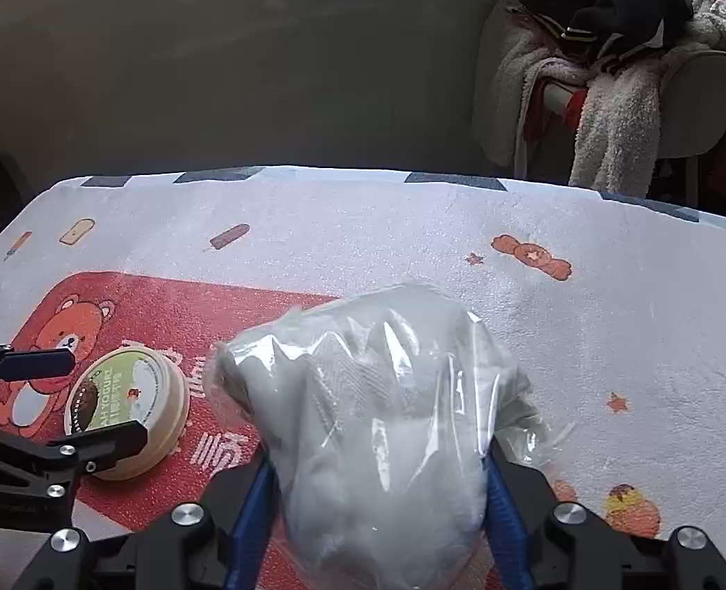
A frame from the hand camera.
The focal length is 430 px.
How far apart are the table at (691, 368) and pixel (659, 42) in real space, point to point?
[A] 1.170 m
[B] 2.240 m
[C] 0.612 m
Answer: [C]
Let me know the depth of pixel (180, 418).
[A] 0.219 m
[B] 0.058 m
[C] 0.113 m
[D] 0.424 m
Answer: [A]
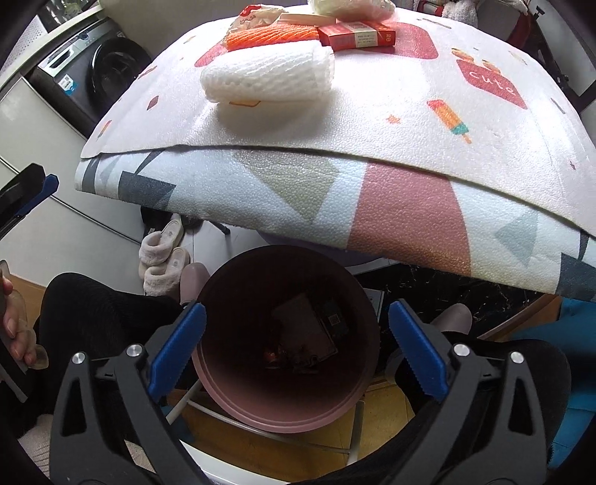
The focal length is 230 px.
How far apart are the brown bin at (287, 414) and pixel (249, 262) in real space, point to point?
[A] 0.448 m
[B] 0.227 m
Answer: [B]
Let me know the depth of the brown bin at (287, 414).
[A] 0.060 m
[B] 0.122 m
[C] 0.250 m
[D] 0.029 m
Answer: [C]
